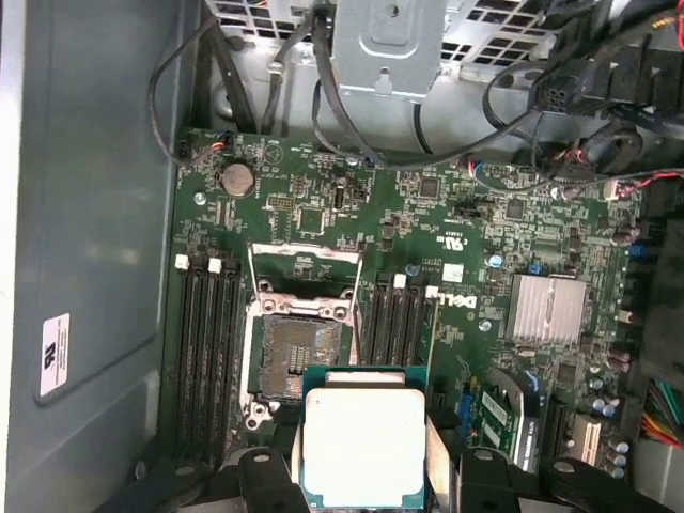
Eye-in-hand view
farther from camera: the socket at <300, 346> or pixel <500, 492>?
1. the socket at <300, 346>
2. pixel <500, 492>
1. the socket at <300, 346>
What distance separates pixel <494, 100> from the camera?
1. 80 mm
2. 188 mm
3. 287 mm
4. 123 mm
3. 287 mm
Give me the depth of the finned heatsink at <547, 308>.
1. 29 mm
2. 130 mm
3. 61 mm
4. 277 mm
4. 277 mm
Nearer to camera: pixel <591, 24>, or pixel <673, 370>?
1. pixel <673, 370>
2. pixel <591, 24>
2. pixel <591, 24>
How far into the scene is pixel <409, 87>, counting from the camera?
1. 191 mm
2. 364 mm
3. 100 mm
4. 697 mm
1. 191 mm
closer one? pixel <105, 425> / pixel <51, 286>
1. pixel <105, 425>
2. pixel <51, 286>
2. pixel <51, 286>
